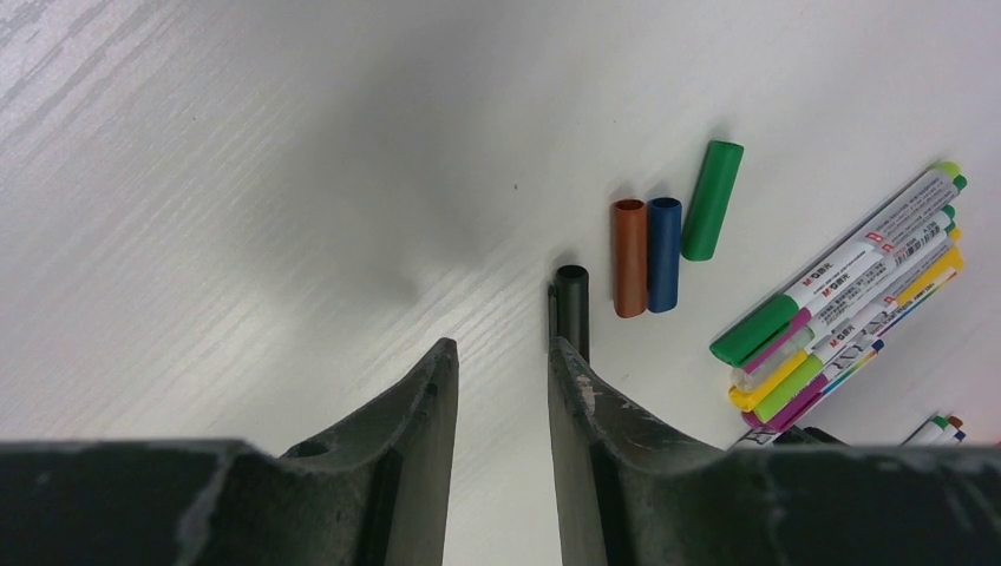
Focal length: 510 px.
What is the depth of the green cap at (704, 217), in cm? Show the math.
True size: about 4.2 cm
Edge pixels: (693, 260), (726, 142)
Apparent size = sqrt((726 - 693)^2 + (260 - 142)^2) = 123 px
Distance from the camera = focal length * true size / apparent size = 510 * 4.2 / 123 = 17.4 cm
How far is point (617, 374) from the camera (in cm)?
21.1
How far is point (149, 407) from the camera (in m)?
0.138
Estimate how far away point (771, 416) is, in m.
0.263
